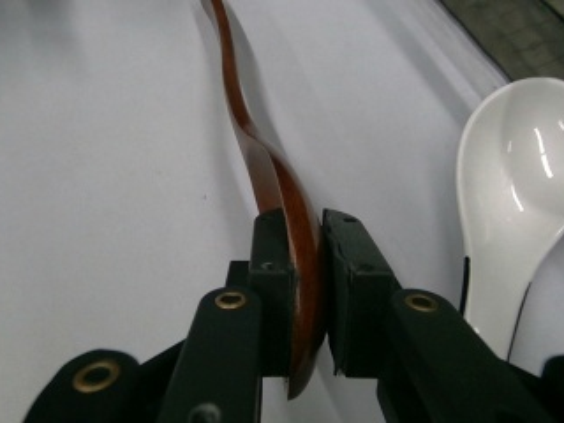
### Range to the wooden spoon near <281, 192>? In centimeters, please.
The wooden spoon near <281, 192> sits about 9.5 centimeters away.

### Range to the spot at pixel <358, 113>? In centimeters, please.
The spot at pixel <358, 113> sits about 15.4 centimeters away.

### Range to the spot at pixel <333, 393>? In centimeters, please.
The spot at pixel <333, 393> sits about 11.2 centimeters away.

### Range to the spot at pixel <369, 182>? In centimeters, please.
The spot at pixel <369, 182> sits about 14.1 centimeters away.

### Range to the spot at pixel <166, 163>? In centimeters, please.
The spot at pixel <166, 163> sits about 14.9 centimeters away.

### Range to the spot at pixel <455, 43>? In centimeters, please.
The spot at pixel <455, 43> sits about 16.8 centimeters away.

